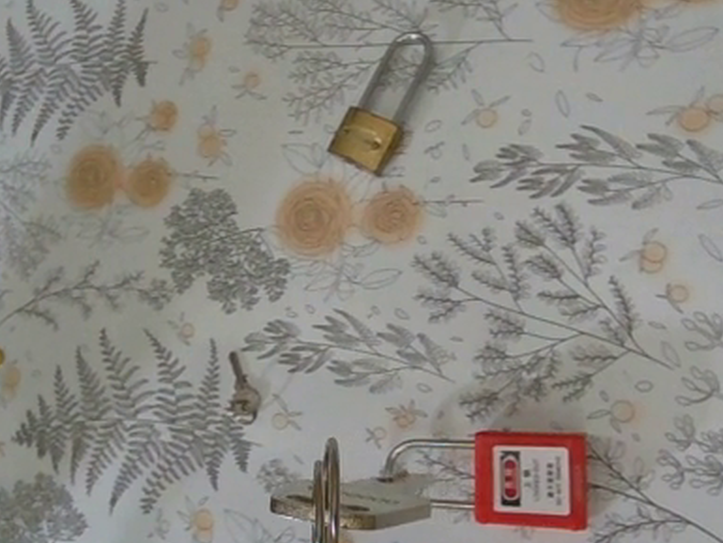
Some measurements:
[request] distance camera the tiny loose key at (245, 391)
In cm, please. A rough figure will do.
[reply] approx. 37cm
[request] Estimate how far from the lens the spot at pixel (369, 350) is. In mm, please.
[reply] approx. 357mm
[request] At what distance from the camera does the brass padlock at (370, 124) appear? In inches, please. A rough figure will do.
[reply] approx. 14in
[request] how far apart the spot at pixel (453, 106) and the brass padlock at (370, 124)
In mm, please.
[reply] approx. 41mm
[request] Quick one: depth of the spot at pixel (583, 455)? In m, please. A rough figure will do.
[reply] approx. 0.30m
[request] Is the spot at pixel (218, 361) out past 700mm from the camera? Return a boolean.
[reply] false
